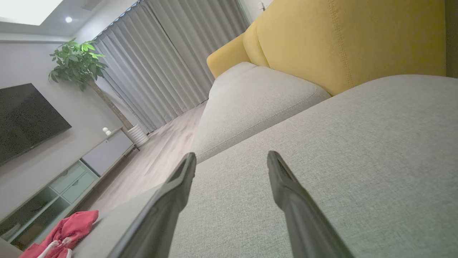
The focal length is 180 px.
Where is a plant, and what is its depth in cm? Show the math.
Pixel: (77, 61)
Endpoints: (54, 81), (93, 52)
Size in pixels = √((93 - 54)² + (81 - 52)²) = 49 px
True size ≈ 73.6 cm
Depth = focal length × true size / size in pixels = 180 × 73.6 / 49 = 270.4 cm
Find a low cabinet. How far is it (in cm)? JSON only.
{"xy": [71, 172], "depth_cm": 193.1}
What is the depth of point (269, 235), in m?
0.203
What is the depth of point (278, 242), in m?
0.191
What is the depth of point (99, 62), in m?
2.934
